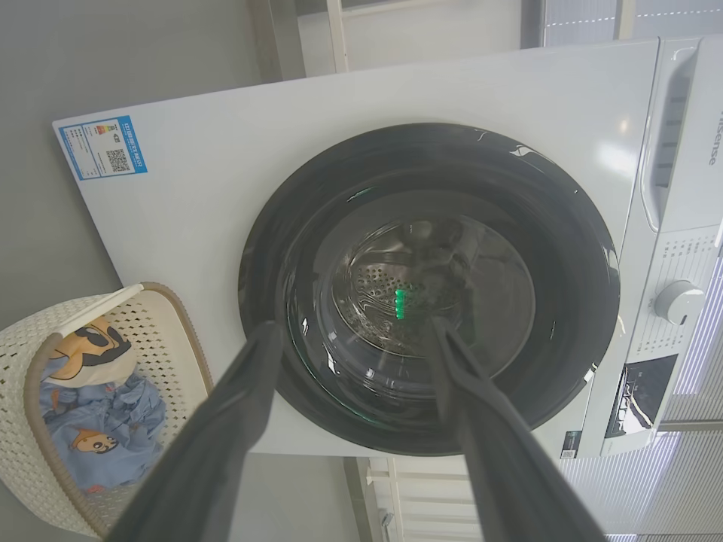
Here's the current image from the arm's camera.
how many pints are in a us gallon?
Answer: there are 8 pints in a us gallon.
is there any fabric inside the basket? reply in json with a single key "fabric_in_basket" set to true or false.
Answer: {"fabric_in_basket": true}
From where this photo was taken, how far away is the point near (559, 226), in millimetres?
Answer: 418 millimeters
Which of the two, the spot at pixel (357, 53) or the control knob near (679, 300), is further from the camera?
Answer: the spot at pixel (357, 53)
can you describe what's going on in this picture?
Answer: a white front-loading washing machine appears turned on its side in the view, with its round dark-rimmed door facing the camera. a cream basket holding some blue and tan fabric sits next to it, and two dark blurry gripper fingers reach in from the edge.
